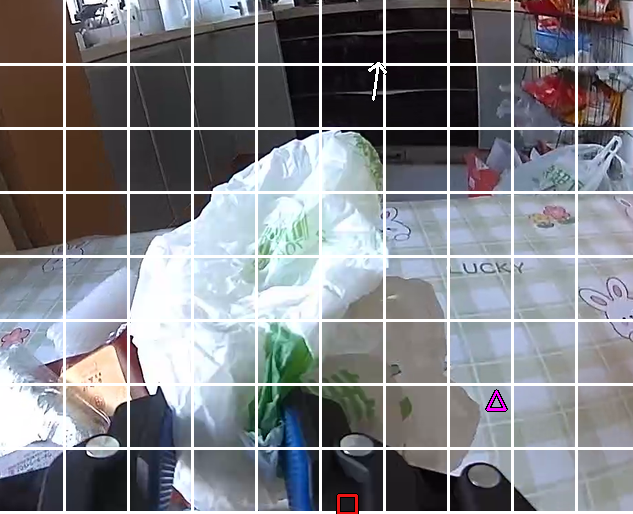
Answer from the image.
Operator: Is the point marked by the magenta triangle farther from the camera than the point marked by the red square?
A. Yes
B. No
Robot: A. Yes
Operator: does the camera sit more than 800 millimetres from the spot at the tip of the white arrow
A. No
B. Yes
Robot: B. Yes
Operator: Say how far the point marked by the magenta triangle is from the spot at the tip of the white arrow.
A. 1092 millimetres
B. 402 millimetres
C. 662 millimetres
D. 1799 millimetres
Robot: D. 1799 millimetres
